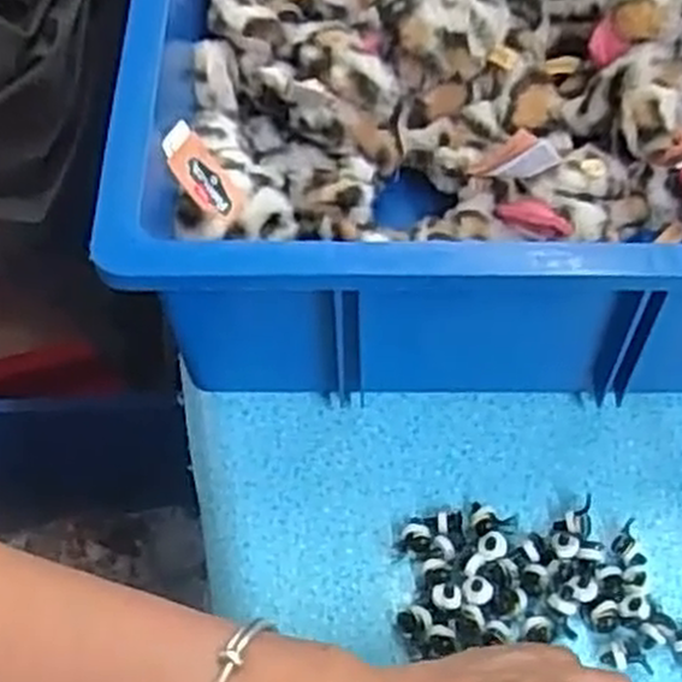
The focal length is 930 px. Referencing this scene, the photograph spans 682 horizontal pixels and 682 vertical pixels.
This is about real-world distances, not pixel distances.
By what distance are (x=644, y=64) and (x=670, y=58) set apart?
0.80 inches

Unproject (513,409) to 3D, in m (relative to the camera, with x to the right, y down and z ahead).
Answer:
(0.088, 0.036, 0.467)

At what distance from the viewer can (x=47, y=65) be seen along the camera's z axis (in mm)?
836

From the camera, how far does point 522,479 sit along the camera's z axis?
443 mm

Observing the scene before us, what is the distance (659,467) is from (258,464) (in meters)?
0.197

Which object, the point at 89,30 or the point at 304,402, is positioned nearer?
the point at 304,402

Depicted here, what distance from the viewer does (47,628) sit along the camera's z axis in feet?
1.019

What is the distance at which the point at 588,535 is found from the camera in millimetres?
412

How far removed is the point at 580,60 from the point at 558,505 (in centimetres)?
26.9

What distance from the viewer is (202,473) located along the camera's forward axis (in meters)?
0.457

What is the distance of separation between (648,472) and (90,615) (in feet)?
0.887

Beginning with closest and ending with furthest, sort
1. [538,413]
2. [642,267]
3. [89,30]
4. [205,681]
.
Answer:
[205,681] < [642,267] < [538,413] < [89,30]

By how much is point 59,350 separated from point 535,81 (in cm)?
76.0

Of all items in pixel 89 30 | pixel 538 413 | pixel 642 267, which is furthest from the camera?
pixel 89 30

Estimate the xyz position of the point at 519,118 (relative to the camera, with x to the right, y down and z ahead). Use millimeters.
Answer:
(101, -120, 545)

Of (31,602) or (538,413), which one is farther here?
(538,413)

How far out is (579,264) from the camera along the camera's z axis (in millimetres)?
372

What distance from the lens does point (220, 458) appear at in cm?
45.6

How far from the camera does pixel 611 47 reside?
1.750 feet

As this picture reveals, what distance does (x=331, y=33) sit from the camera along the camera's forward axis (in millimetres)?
510

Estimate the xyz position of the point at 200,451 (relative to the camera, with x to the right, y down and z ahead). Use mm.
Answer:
(-69, 57, 465)

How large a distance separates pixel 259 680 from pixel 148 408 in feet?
2.334
